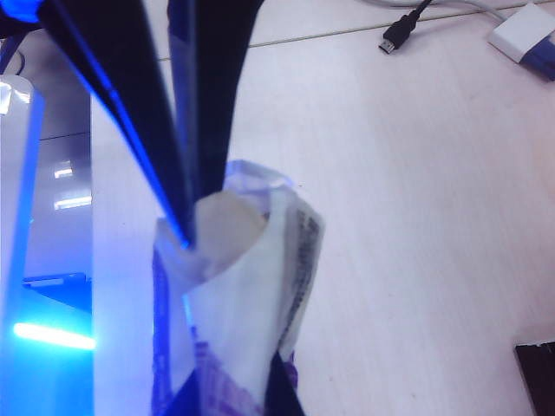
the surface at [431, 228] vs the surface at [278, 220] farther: surface at [431, 228]
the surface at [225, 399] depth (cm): 8.0
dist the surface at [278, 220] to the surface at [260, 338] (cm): 3.0
